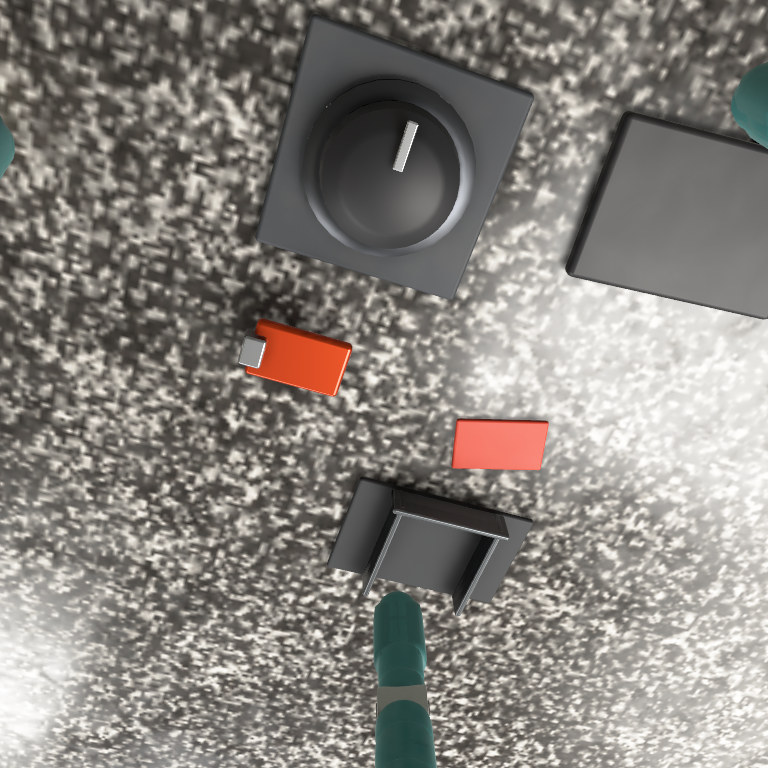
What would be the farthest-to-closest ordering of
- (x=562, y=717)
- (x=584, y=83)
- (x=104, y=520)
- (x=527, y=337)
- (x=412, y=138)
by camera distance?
(x=562, y=717)
(x=104, y=520)
(x=527, y=337)
(x=584, y=83)
(x=412, y=138)

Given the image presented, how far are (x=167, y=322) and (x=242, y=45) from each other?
0.175 meters

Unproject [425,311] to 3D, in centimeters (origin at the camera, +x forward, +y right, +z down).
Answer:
(46.5, 2.7, -4.7)

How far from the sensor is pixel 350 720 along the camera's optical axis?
2.162 feet

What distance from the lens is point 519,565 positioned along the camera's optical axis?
57.3 centimetres

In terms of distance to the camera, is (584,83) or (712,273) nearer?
(584,83)

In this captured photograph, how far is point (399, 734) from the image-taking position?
16.7 centimetres

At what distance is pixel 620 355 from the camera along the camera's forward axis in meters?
0.484

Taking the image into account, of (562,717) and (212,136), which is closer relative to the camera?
(212,136)

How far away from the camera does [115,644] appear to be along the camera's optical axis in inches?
23.74

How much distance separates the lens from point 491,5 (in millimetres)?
381

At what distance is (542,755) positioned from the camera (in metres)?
0.692

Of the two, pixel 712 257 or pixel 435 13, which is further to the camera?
pixel 712 257

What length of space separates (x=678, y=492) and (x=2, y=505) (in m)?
0.507

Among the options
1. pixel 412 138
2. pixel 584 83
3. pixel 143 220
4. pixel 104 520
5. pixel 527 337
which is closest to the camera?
pixel 412 138

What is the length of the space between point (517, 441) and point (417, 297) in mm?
132

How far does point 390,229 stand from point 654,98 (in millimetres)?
169

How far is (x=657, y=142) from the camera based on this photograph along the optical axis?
1.332 feet

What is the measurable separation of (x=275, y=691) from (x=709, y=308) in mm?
479

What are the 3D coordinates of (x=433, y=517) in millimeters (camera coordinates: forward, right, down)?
(511, 35, 95)

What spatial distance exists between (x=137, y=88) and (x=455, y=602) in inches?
16.69

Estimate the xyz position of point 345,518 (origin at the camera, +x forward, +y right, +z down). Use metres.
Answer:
(0.540, -0.029, 0.102)

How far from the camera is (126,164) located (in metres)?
0.415
